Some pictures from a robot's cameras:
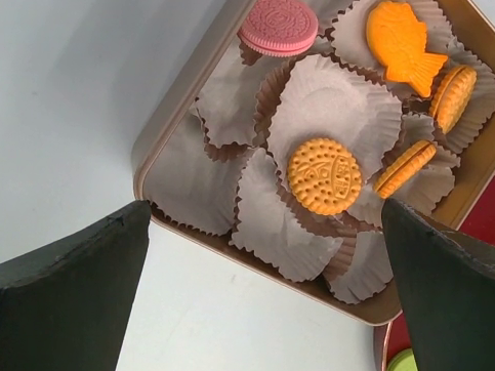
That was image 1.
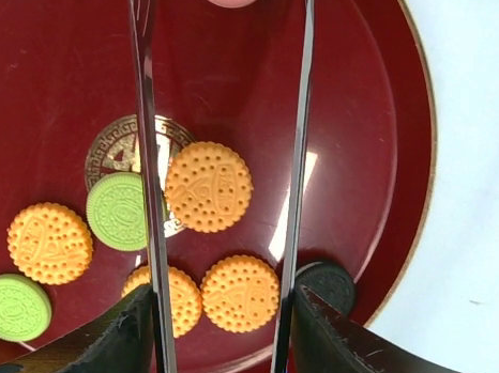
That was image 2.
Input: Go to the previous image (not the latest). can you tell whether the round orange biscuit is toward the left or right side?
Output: right
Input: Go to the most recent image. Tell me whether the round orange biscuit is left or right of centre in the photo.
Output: left
